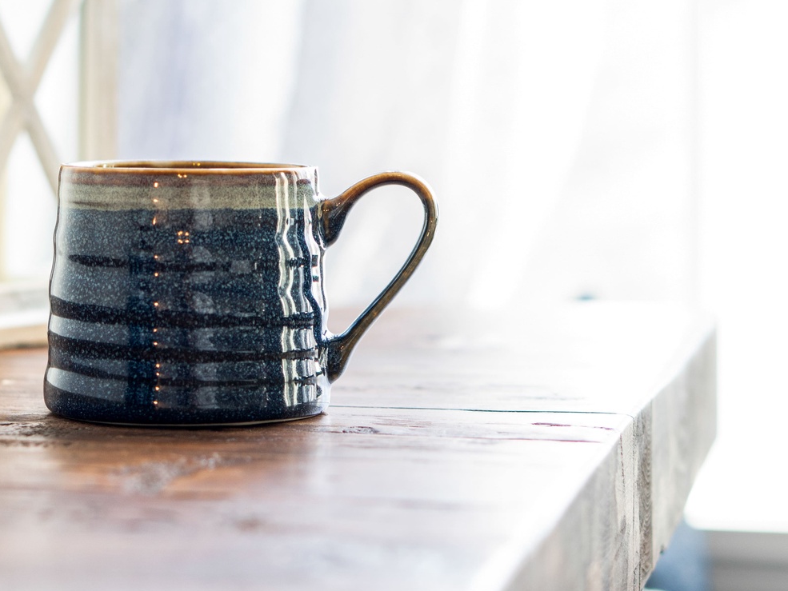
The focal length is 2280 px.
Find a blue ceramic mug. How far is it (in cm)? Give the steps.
Pixel: (199, 289)
Opposite edges: (51, 321), (428, 243)
Size in the image = √((428 − 51)² + (321 − 243)²) = 385 px
True size ≈ 14.1 cm
Distance from the camera = focal length × true size / size in the image = 2280 × 14.1 / 385 = 83.5 cm
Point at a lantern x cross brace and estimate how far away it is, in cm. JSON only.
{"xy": [20, 75], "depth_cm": 104.9}
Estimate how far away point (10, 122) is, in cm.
104.1
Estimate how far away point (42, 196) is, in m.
1.071
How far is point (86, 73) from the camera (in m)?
1.084
